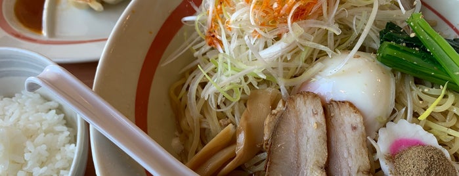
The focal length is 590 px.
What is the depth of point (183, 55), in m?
0.38
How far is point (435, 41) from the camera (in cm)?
33.3
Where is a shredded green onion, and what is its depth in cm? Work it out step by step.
Pixel: (433, 104)
Edges: (421, 119), (447, 82)
Size in pixels = √((447 − 421)² + (119 − 82)²) = 45 px
Physical size ≈ 2.6 cm
Depth = focal length × physical size ÷ size in pixels = 590 × 2.6 ÷ 45 = 34.1 cm
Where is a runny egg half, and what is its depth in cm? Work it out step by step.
Pixel: (357, 87)
Edges: (318, 61), (393, 106)
Size in pixels = √((393 − 318)² + (106 − 61)²) = 87 px
Physical size ≈ 5.0 cm
Depth = focal length × physical size ÷ size in pixels = 590 × 5.0 ÷ 87 = 33.9 cm
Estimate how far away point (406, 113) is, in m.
0.35
